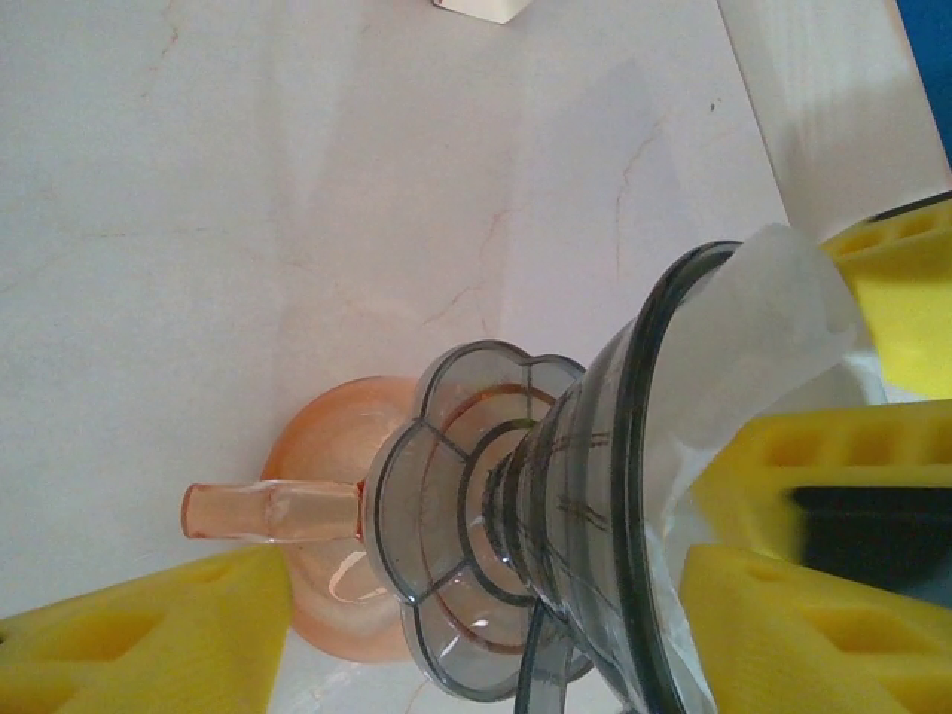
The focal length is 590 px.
Centering the tool tip on the white coffee filter seen at (x=759, y=342) calls for a sideways translation of 4.1 centimeters right.
Measured against the claw, the orange cup seen at (x=320, y=448) lies left.
Along the gripper's pointing direction, the orange cup seen at (x=320, y=448) lies ahead of the fingertips by 11.4 centimeters.
Judging by the wrist camera, the tool tip reaches alignment with the white coffee filter seen at (x=759, y=342) by moving up.
The estimated depth of the white coffee filter seen at (x=759, y=342) from the camera is 8.8 centimeters.
